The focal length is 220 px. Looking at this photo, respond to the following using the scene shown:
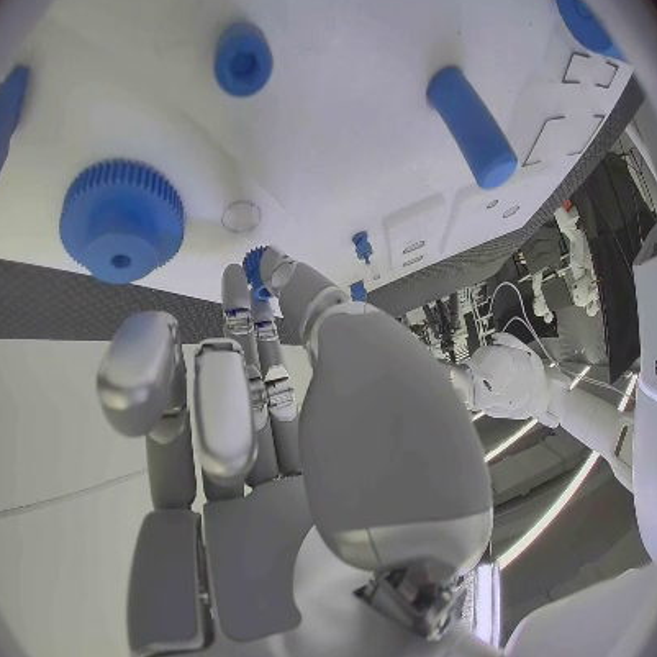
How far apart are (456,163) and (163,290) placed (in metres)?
0.230

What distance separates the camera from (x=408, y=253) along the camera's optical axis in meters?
0.230

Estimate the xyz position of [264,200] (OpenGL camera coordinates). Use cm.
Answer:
(-3.4, 5.6, -11.1)

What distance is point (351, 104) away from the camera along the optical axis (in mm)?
75

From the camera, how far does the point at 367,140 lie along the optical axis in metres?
0.094

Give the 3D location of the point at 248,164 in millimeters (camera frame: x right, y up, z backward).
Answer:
(-35, 59, -86)

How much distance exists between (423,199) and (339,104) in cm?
10.4

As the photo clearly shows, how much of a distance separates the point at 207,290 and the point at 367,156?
14.7 centimetres

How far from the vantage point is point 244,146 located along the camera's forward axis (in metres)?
0.077

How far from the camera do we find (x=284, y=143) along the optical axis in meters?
0.084

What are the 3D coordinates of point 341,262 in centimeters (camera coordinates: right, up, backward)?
(1.3, 5.1, -21.5)

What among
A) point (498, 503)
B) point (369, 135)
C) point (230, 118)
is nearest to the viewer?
point (230, 118)

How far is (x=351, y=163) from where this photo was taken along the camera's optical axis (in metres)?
0.106

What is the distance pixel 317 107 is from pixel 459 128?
5.4 cm

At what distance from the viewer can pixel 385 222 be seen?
17.1 centimetres

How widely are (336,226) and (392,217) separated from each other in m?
0.047

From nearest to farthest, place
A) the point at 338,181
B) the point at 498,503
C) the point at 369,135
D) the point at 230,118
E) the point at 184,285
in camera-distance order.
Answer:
the point at 230,118, the point at 369,135, the point at 338,181, the point at 184,285, the point at 498,503

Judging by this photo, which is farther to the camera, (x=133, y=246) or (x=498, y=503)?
(x=498, y=503)

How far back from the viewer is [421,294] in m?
0.482

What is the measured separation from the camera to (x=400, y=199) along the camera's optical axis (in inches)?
5.80

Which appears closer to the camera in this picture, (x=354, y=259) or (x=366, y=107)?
(x=366, y=107)

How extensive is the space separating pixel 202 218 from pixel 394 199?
4.88 inches

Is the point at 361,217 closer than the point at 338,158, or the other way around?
the point at 338,158
